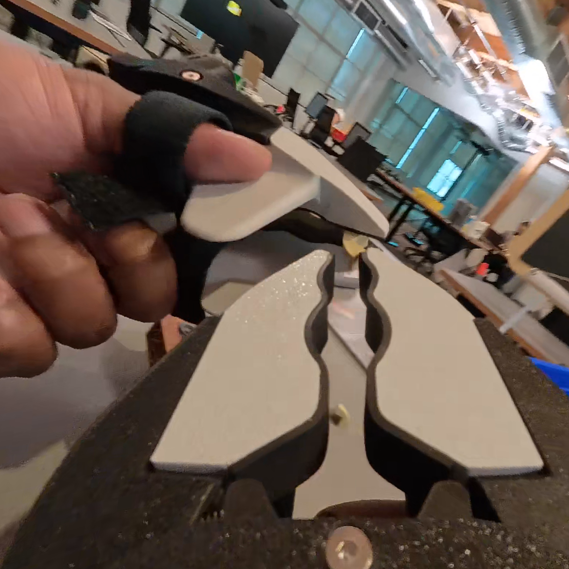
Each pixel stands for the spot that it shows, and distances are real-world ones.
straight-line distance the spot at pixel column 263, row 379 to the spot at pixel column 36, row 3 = 1997 millimeters
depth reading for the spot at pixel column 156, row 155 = 134 millimeters
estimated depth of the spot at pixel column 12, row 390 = 210 millimeters
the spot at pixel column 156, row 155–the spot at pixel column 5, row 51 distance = 50 millimeters
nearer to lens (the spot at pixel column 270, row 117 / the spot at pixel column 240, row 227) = the spot at pixel column 240, row 227
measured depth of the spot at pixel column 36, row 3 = 1566 millimeters
